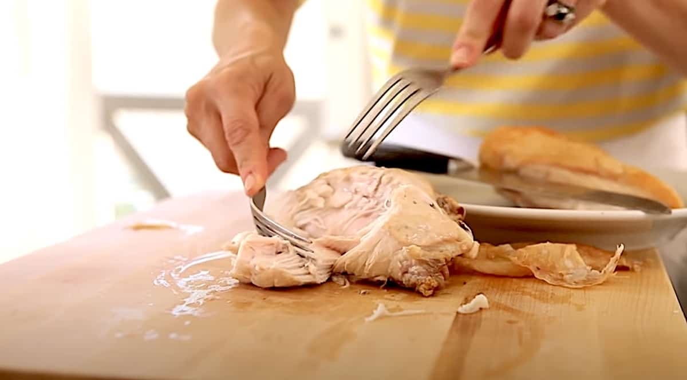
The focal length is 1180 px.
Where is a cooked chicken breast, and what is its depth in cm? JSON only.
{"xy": [361, 232], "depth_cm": 80.4}
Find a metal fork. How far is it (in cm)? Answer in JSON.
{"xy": [391, 109], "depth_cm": 81.0}
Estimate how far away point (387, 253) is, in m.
0.770
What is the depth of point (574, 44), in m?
1.210
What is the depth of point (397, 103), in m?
0.811
